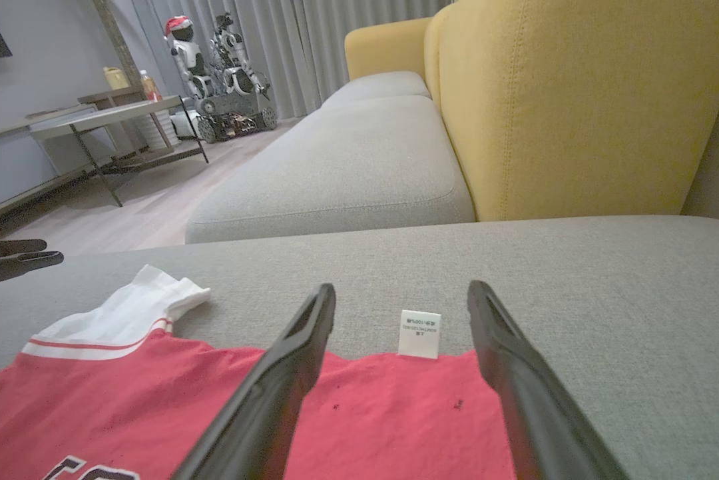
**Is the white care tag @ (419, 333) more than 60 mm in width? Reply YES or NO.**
NO.

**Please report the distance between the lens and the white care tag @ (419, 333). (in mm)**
216

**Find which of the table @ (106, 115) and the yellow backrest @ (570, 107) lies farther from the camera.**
table

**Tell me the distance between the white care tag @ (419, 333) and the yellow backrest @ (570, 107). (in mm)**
380

